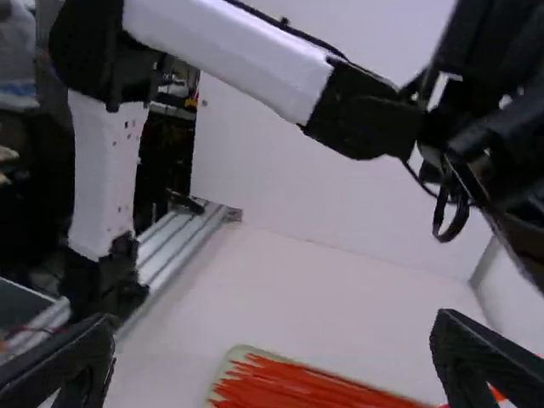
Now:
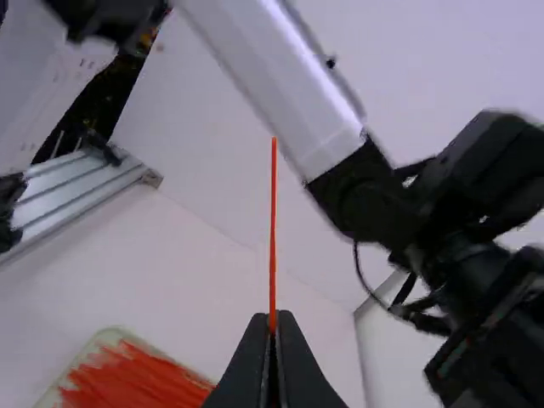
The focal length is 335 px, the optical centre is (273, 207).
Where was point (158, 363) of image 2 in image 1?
[285, 367]
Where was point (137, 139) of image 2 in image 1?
[211, 186]
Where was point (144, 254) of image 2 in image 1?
[246, 279]
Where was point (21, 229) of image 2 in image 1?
[148, 284]
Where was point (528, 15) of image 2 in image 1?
out of view
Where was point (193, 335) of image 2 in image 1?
[309, 337]
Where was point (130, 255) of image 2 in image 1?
[235, 283]
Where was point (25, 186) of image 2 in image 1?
[140, 246]
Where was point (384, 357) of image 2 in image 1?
[518, 316]
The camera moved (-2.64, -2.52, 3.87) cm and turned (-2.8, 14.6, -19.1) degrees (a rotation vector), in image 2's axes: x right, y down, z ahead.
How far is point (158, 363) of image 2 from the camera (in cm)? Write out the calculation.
In image 1: (285, 367)
Lens distortion: small
Corrected for the turn = (285, 367) rotated by (2.8, -14.6, 19.1) degrees = (148, 335)
Shift in y = 335 − 363 = -28 px
Pixels from centre = 335 − 207 = 128 px
Depth = (focal length × move down − pixels from centre × move ahead) / shift = (335 × (-2.52) − 128 × 3.87) / (-28) = (-844.2 − 495.36) / (-28) = -1339.56 / (-28) = 47.8 cm
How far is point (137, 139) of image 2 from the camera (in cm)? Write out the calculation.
In image 1: (211, 186)
Lens distortion: small
Corrected for the turn = (211, 186) rotated by (2.8, -14.6, 19.1) degrees = (132, 131)
Shift in y = 131 − 139 = -8 px, too small to triangulate
Depth ≈ 79.6 cm
